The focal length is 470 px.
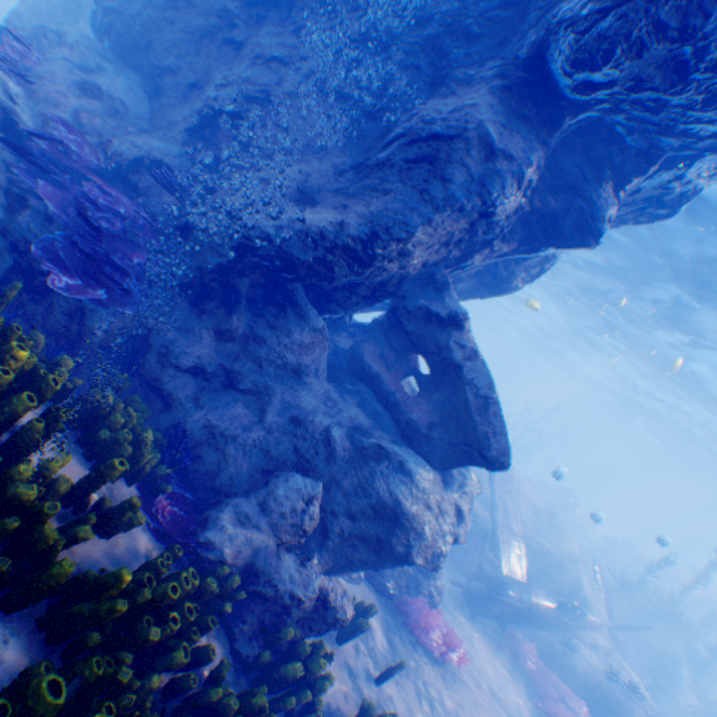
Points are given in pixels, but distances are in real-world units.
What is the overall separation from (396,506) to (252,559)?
2.31m

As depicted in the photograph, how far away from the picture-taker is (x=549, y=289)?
3242cm

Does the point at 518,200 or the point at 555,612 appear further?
the point at 555,612

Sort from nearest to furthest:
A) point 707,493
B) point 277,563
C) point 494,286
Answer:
point 277,563
point 494,286
point 707,493

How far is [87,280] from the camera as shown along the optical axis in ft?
19.5

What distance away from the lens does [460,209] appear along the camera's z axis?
688 centimetres

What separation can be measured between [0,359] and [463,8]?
26.2 ft

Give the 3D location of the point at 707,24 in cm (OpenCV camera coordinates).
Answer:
(362, -349, 532)

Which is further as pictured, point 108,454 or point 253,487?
point 253,487

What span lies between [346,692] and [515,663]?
10.1 meters

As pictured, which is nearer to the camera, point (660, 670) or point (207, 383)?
point (207, 383)

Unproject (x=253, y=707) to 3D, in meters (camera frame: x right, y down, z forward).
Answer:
(-0.93, 3.06, 4.03)

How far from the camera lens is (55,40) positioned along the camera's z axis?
9810 millimetres

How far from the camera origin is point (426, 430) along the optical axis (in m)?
7.49

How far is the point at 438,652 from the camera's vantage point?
31.7ft

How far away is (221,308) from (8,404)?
13.1 ft

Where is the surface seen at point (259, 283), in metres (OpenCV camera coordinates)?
(-1.56, -1.17, 7.29)

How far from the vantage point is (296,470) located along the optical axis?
6.76m

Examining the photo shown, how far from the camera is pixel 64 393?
192 inches

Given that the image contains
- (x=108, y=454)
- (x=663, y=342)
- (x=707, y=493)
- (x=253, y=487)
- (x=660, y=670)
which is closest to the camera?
(x=108, y=454)

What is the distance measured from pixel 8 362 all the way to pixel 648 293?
80.4 ft

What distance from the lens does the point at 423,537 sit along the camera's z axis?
7.23m

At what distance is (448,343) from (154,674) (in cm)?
552
